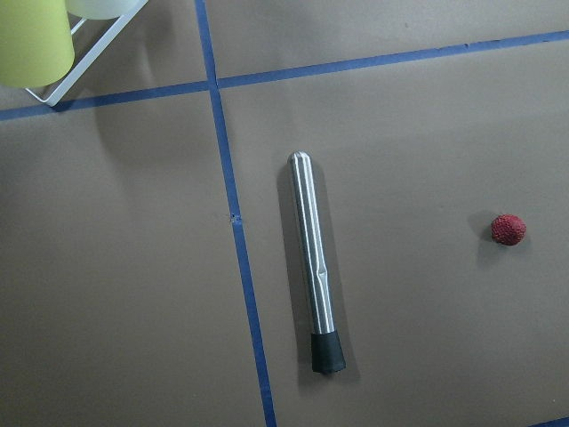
Prompt: i need the depth for the spot at column 74, row 192
In inches, please.
Response: 15.4 in

Prompt: Less than 30 in from the camera: is that where the spot at column 386, row 298 is? (Y/N)
Response: Y

Prompt: I'm wondering how far the spot at column 544, row 407 is from the spot at column 396, row 322. In inches, please.
Response: 7.0 in

Prompt: Estimate depth: the spot at column 188, row 14. In inches, please.
Response: 16.0 in

